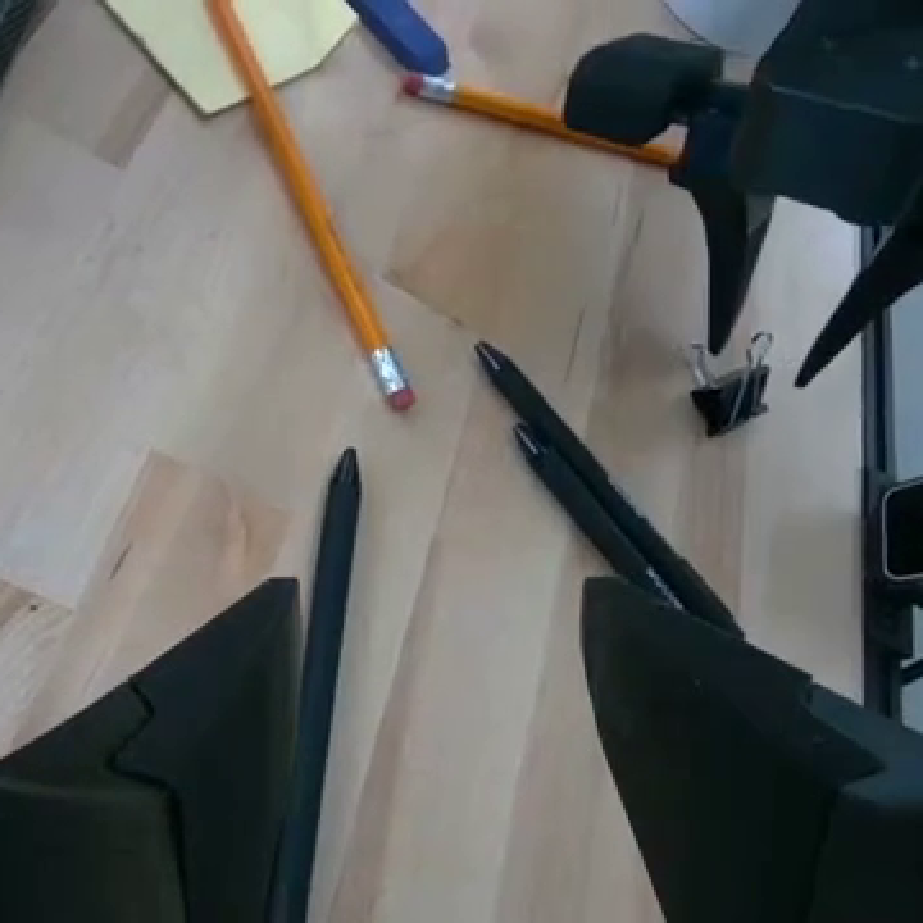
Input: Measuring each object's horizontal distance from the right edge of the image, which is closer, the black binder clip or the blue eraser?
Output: the black binder clip
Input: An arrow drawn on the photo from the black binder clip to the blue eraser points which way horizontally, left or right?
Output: left
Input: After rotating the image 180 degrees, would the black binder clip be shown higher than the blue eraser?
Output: yes
